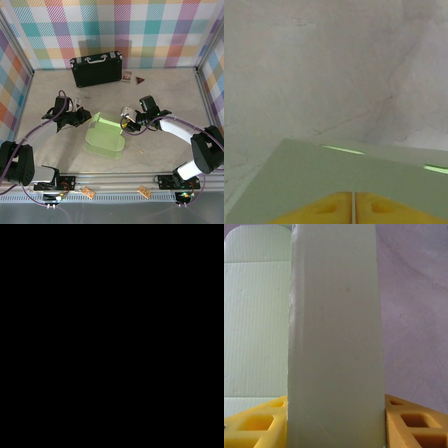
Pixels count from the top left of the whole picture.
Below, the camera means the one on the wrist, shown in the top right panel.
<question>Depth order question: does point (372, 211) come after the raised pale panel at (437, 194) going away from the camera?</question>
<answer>No</answer>
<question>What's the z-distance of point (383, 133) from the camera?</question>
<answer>Somewhere near 30.3 centimetres.</answer>
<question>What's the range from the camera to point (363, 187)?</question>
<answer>Point (363, 187) sits about 11.7 centimetres away.</answer>
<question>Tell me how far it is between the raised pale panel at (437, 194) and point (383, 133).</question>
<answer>~19.7 centimetres</answer>
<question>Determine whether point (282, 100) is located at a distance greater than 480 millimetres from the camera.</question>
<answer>No</answer>
